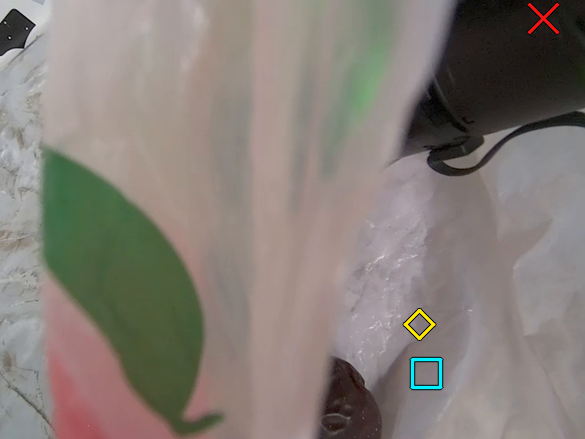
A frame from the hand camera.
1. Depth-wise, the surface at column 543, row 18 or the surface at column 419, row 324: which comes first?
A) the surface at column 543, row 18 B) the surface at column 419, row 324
A
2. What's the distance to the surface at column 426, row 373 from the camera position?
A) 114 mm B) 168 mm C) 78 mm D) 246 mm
D
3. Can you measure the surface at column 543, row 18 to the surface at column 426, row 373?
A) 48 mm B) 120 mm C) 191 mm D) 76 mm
C
